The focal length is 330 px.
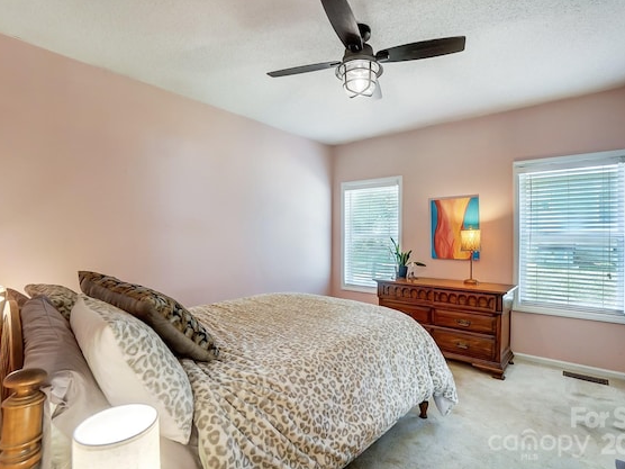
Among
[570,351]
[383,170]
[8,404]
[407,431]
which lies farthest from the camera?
[383,170]

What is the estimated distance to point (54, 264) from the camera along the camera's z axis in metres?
2.57

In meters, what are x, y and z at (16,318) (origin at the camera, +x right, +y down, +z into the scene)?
(-1.16, 0.33, 1.35)

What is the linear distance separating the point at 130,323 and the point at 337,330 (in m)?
1.16

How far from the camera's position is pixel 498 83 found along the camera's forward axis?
113 inches

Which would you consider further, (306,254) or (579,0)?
(306,254)

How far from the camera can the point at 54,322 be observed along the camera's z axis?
1296mm

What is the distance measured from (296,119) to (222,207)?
4.44 ft

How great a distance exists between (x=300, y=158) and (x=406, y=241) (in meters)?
1.83

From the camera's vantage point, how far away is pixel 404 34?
220 cm

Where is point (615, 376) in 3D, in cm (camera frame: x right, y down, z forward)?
(280, 131, 289)

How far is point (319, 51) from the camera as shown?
2.44m

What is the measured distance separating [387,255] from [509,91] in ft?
7.82

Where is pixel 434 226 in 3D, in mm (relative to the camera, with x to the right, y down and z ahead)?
(1520, -98, 3996)

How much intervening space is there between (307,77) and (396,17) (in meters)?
0.97

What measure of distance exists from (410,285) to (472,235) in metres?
0.84

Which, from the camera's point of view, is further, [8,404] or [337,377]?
[337,377]

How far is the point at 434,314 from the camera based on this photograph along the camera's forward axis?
337 cm

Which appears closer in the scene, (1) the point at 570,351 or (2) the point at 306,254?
(1) the point at 570,351

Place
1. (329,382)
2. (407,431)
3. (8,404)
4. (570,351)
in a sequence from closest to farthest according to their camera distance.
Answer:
1. (8,404)
2. (329,382)
3. (407,431)
4. (570,351)

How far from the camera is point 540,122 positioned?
130 inches

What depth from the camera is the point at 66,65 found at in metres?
2.63

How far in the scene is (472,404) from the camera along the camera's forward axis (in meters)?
2.51
